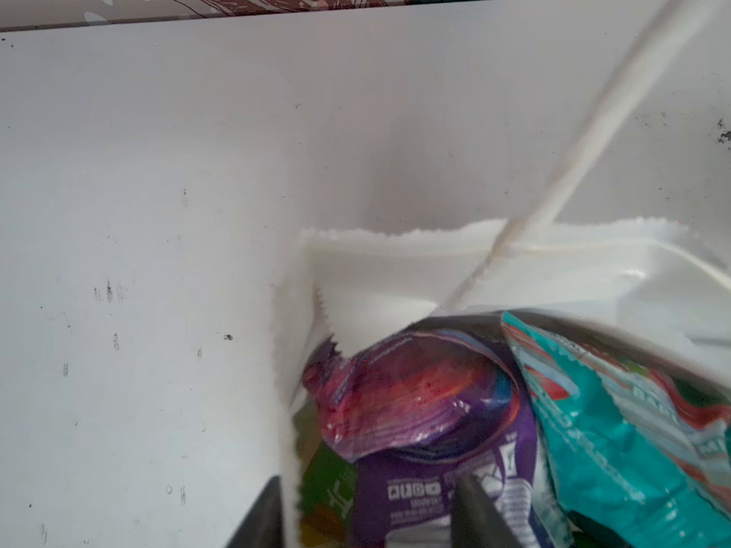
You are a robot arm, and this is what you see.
Compared with pixel 36,522, is pixel 724,84 farther from the camera? Reply YES or NO.
YES.
How far into the scene is pixel 724,195, counting from the camera (meters)?
Roughly 0.338 metres.
Distance of pixel 160,248 from the lens (meters)?
Roughly 0.314 metres.
How far away does pixel 147,141 sit from the point where this was shot (meters)?
Roughly 0.325 metres.
Camera distance of pixel 55,260 (meters)?
Roughly 0.310 metres.
Depth to pixel 391,137, please. In meters, please.
Roughly 0.333 metres.
